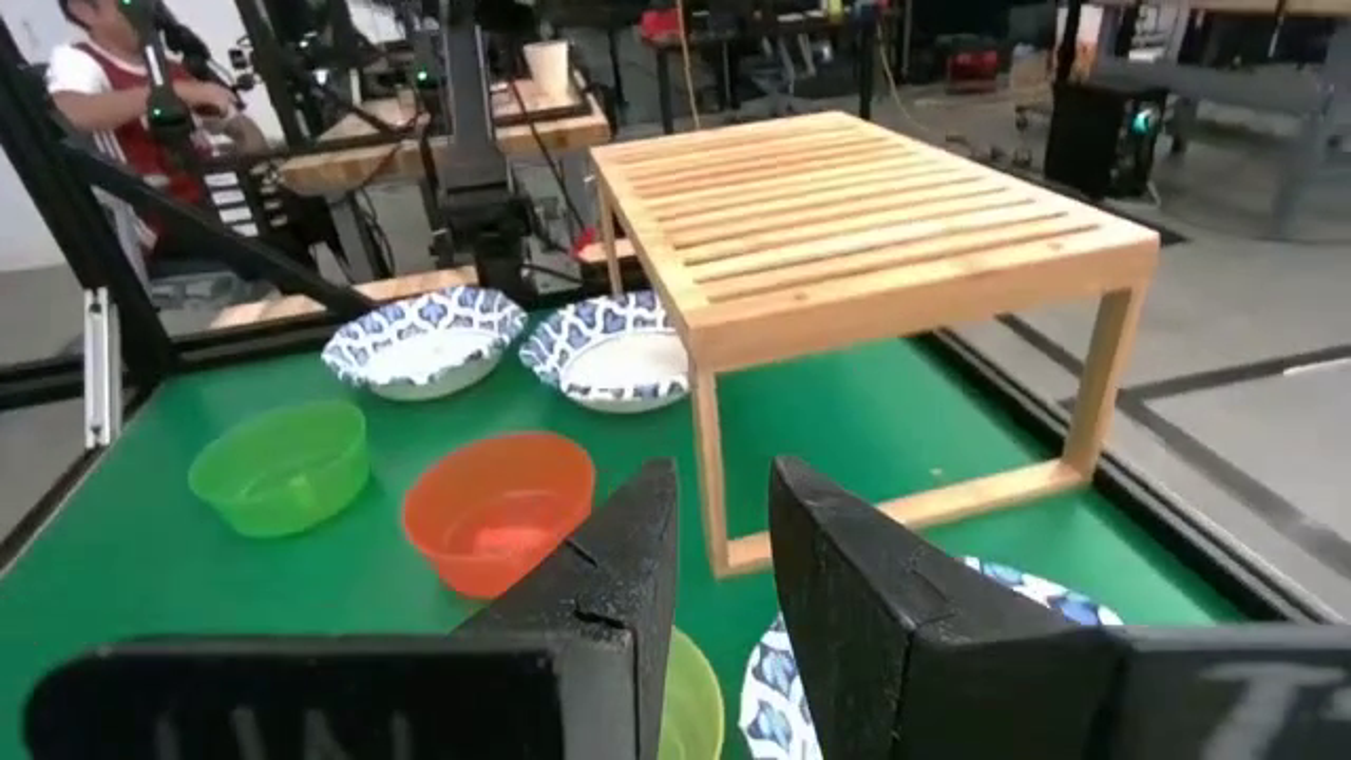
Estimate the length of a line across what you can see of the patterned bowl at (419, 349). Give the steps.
Physical size ≈ 15.1 cm
Edge pixels: (334, 371), (524, 321)
Apparent size = √((524 − 334)² + (371 − 321)²) = 196 px
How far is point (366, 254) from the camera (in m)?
1.435
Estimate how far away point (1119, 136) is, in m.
2.801
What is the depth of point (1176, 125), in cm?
298.1
